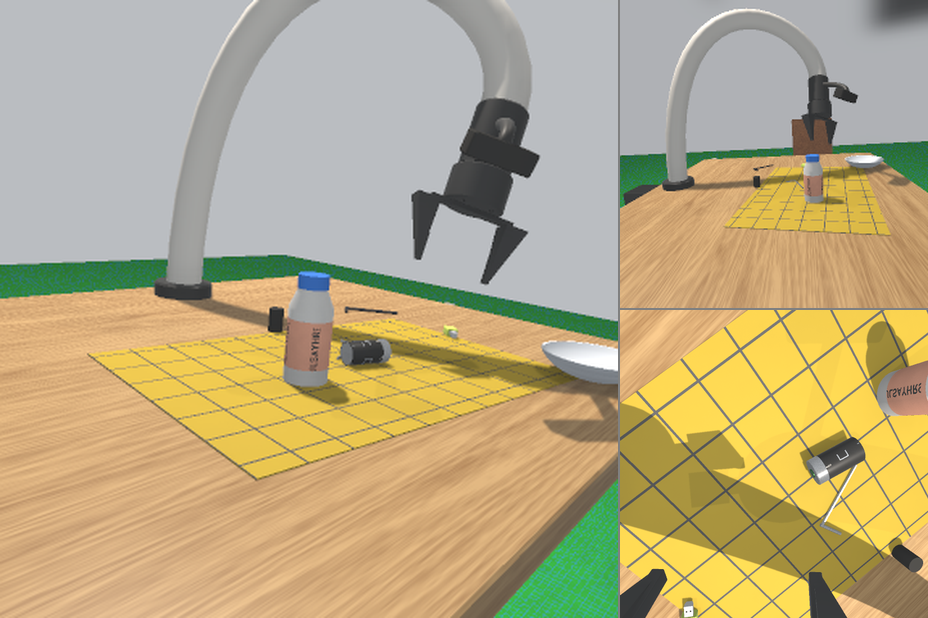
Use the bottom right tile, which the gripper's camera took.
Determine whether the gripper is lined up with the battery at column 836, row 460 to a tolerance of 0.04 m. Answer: no
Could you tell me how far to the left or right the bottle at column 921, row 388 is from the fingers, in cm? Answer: right: 12.8 cm
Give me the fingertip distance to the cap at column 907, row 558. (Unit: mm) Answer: 212 mm
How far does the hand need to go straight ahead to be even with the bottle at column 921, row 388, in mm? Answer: 104 mm
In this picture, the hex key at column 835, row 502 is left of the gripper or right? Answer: right
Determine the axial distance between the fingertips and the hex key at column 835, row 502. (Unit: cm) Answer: 11.9 cm
